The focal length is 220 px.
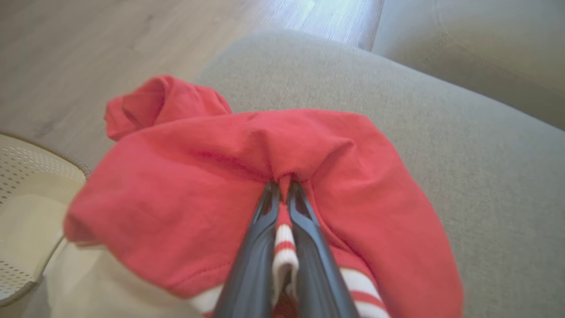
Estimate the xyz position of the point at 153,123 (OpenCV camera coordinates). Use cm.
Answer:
(-7.4, -2.6, 12.2)

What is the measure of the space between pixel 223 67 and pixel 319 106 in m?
0.096

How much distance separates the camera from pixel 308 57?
0.678 feet

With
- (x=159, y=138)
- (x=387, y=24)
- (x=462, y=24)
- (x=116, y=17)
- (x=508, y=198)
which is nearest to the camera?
(x=159, y=138)

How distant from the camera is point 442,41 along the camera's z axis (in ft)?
1.173

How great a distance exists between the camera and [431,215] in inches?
4.25

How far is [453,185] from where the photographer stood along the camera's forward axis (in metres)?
0.156

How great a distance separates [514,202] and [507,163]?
3.6 centimetres

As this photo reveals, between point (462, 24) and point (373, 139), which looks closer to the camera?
point (373, 139)

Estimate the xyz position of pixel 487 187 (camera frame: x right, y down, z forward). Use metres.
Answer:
(0.155, 0.014, 0.159)

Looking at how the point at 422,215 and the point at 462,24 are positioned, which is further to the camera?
the point at 462,24

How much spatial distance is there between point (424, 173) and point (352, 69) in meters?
0.114

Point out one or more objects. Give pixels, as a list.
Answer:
- perforated cream basket (26,211)
- garment (247,164)

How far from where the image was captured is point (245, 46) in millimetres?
214

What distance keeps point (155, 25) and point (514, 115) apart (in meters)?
0.988

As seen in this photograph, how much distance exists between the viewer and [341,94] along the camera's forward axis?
0.605 feet

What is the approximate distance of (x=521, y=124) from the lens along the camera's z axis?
0.643 ft

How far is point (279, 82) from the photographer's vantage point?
188 mm
